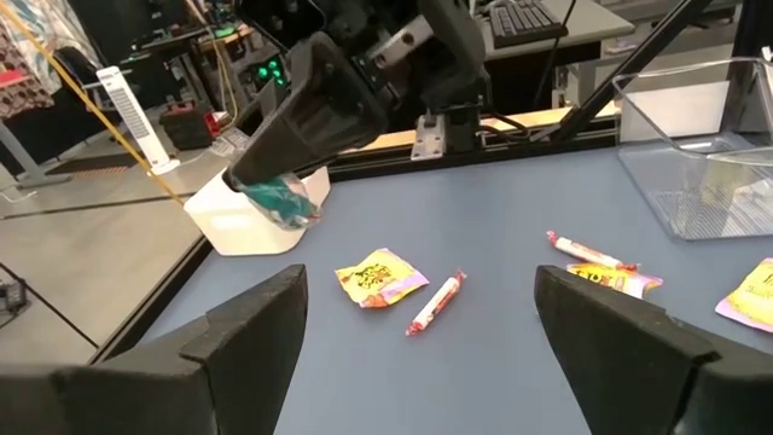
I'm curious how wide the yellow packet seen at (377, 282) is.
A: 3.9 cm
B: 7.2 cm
B: 7.2 cm
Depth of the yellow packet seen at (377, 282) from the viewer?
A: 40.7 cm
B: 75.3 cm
A: 40.7 cm
